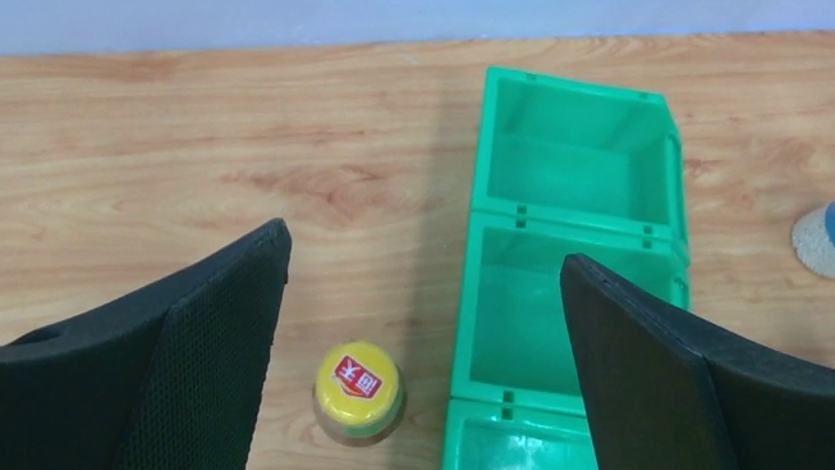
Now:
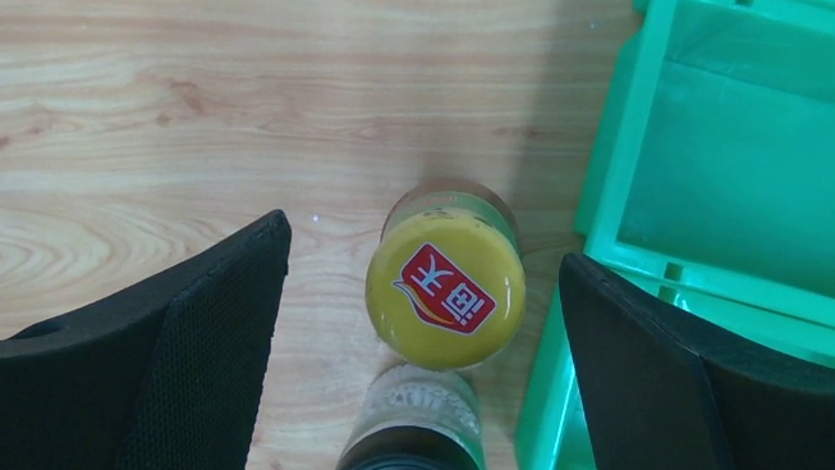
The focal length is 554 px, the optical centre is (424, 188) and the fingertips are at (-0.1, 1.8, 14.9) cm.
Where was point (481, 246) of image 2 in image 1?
[375, 355]
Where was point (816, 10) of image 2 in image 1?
[561, 228]
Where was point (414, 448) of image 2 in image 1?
out of view
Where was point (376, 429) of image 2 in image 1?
out of view
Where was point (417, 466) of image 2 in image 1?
out of view
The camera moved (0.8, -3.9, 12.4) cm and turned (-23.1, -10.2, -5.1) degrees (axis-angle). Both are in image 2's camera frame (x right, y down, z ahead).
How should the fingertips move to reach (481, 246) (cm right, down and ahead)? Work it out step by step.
Same point in image 1: (375, 355)
Lens distortion: small
Corrected for the turn = (375, 355) rotated by (23.1, 10.2, 5.1) degrees = (471, 126)
Disparity in y = 126 - 246 = -120 px
Pixels from centre = 126 - 188 = -62 px
Depth = (focal length * move down - pixels from centre * move ahead) / disparity = (554 * (-3.9) - (-62) * 12.4) / (-120) = (-2160.6 - (-768.8)) / (-120) = -1391.8 / (-120) = 11.6 cm
Right of the camera = (x - centre x) * depth / focal length = (481 - 424) * 11.6 / 554 = 1.2 cm
Down from the camera = (y - centre y) * depth / focal length = (246 - 188) * 11.6 / 554 = 1.2 cm
From the fingertips = (right, down, depth) - fingertips = (1.2, 1.2, 11.6) - (-0.1, 1.8, 14.9) = (1.3, -0.6, -3.3) cm
If I closed now, would that point be between the fingertips? no
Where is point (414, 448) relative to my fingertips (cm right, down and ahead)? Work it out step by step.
Same point in image 1: out of view, so can't triangulate
Depth ≈ 19.9 cm
Right of the camera = (x - centre x) * depth / focal length = (414 - 424) * 19.9 / 554 = -0.4 cm
Down from the camera = (y - centre y) * depth / focal length = (448 - 188) * 19.9 / 554 = 9.3 cm
From the fingertips = (right, down, depth) - fingertips = (-0.4, 9.3, 19.9) - (-0.1, 1.8, 14.9) = (-0.3, 7.5, 5.0) cm
If I closed now, would that point be between the fingertips? no
